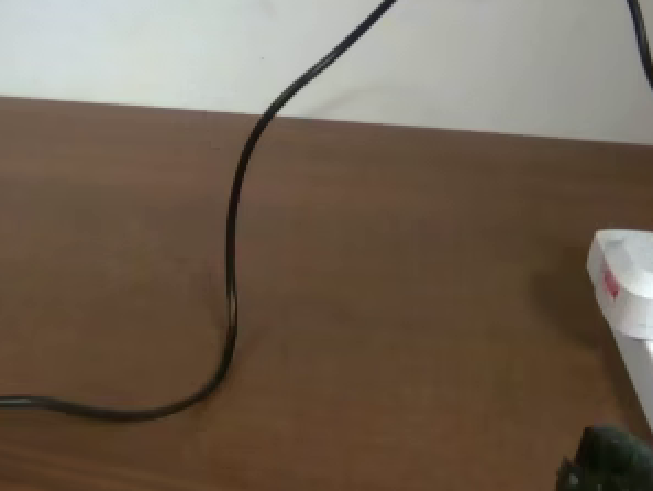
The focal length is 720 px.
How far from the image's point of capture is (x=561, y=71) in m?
0.600

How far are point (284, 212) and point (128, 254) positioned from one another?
112 mm

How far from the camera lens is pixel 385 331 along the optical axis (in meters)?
0.392

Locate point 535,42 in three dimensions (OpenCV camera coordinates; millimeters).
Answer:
(166, -164, 588)

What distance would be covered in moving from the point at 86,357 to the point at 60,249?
10.5cm

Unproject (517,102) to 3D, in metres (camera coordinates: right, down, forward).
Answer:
(0.158, -0.121, 0.616)

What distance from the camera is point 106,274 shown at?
41.2 centimetres

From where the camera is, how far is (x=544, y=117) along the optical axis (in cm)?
62.2

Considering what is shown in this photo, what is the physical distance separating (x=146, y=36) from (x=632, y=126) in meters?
0.417

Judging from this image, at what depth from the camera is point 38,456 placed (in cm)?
30.0

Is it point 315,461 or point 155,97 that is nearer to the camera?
point 315,461

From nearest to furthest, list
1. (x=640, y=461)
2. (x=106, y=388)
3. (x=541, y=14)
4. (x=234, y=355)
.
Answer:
(x=640, y=461) → (x=106, y=388) → (x=234, y=355) → (x=541, y=14)

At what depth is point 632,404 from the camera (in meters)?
0.363

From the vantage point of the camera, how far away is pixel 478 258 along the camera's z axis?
1.503 ft

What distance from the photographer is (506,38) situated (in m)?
0.588

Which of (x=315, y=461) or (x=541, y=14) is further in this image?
(x=541, y=14)

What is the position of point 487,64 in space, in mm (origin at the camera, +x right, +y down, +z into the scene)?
(130, -150, 600)

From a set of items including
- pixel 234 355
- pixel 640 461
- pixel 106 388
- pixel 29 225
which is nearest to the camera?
pixel 640 461

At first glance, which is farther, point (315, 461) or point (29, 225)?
point (29, 225)

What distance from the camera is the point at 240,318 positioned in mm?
390

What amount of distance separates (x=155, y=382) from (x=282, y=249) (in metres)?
0.136

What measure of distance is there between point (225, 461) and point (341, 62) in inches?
15.26

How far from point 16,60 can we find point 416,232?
0.397m
